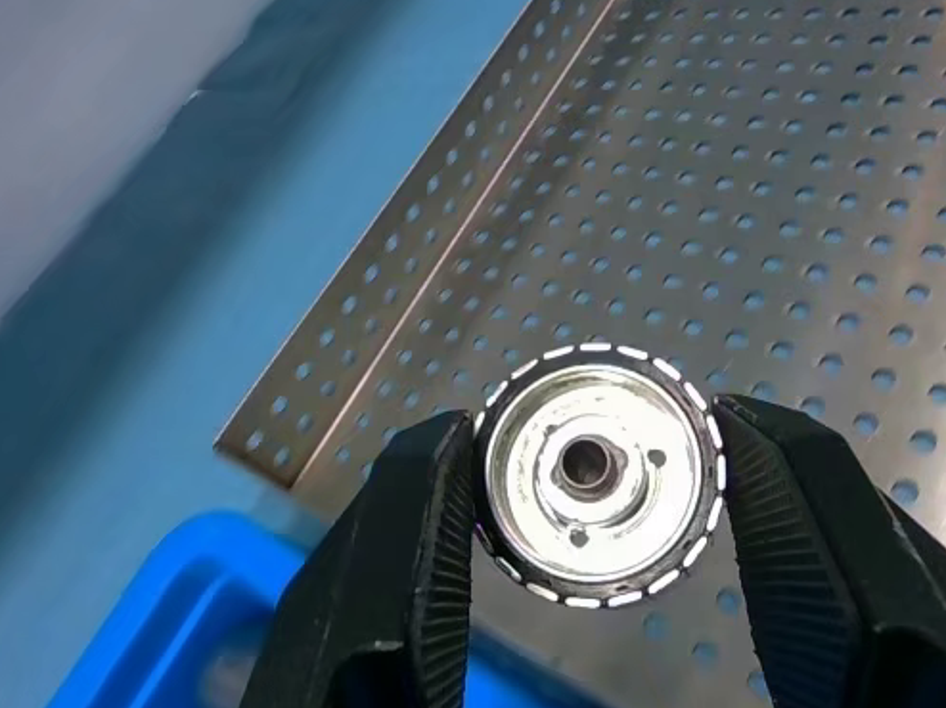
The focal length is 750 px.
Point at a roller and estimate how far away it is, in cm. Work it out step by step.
Position in the image: (596, 471)
Edge pixels: (600, 343), (600, 605)
Span in pixels = 605 - 343 = 262 px
True span ≈ 3.6 cm
Depth = focal length * true span / span in pixels = 750 * 3.6 / 262 = 10.3 cm
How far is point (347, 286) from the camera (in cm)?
30.8
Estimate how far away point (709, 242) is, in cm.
28.0
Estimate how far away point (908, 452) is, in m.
0.209
